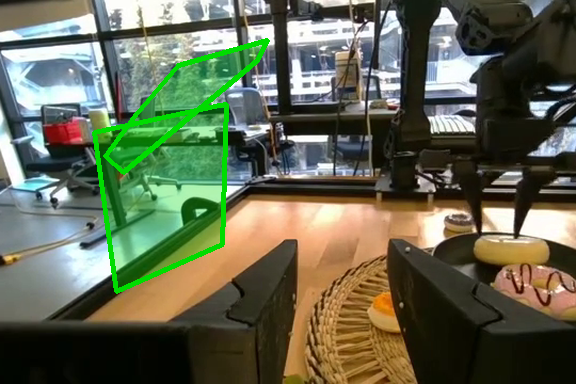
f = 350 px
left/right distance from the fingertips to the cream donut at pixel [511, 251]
23.1 cm to the right
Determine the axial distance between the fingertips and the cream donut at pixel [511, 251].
About 27.9 cm
